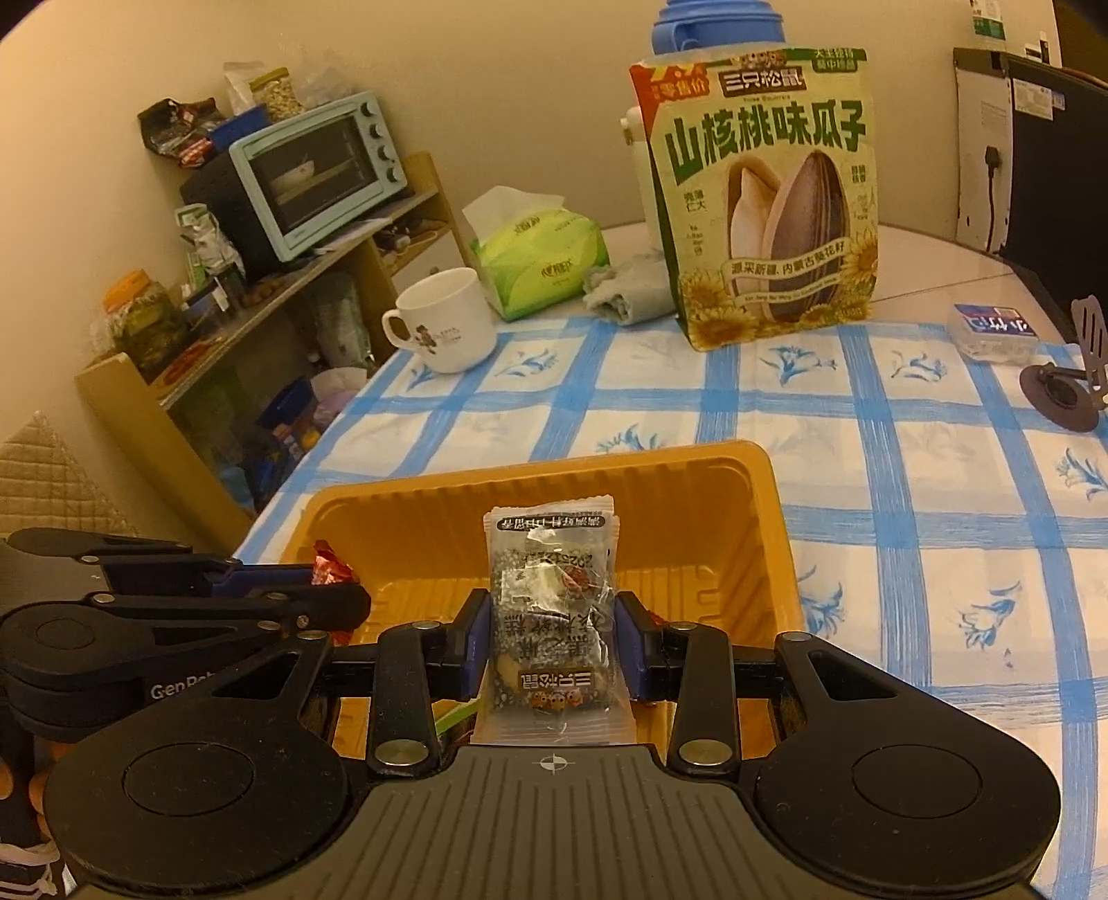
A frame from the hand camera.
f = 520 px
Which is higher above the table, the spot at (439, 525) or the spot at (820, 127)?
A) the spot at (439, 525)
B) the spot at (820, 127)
B
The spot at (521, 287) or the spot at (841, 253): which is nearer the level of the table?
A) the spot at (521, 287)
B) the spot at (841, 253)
A
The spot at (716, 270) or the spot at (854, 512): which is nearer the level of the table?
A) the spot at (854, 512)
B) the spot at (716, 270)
A
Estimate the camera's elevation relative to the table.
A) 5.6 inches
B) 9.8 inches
B
